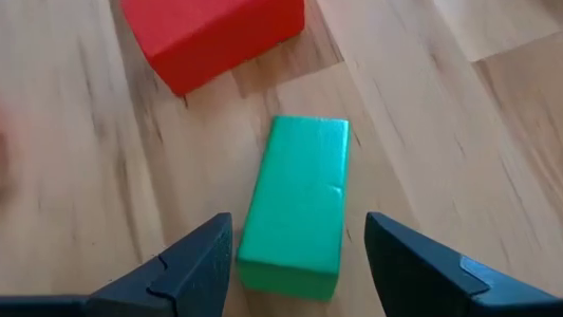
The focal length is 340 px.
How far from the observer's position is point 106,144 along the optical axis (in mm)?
139

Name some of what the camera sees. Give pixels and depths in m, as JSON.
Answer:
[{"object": "red block", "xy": [217, 24], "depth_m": 0.119}, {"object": "short green block", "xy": [296, 204], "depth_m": 0.111}]

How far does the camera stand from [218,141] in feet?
0.446

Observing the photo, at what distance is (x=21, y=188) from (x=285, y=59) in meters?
0.121

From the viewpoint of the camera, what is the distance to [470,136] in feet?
0.425

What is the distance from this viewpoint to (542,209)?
0.120m

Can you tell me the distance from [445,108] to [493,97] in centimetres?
1.9

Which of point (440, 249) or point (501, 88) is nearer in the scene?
point (440, 249)

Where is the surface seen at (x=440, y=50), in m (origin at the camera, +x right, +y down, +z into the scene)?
(0.064, -0.043, 0.140)

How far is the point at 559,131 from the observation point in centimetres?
12.8

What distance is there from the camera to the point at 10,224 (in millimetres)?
132

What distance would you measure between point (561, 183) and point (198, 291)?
0.129 m

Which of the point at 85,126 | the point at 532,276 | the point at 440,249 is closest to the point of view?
the point at 440,249

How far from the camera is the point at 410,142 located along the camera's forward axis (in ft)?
0.428

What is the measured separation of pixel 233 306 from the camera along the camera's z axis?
118 millimetres

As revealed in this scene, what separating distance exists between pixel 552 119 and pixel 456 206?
5.0 cm

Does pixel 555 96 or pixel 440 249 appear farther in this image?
pixel 555 96

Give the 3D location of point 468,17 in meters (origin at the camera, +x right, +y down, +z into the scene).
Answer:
(0.076, -0.058, 0.144)
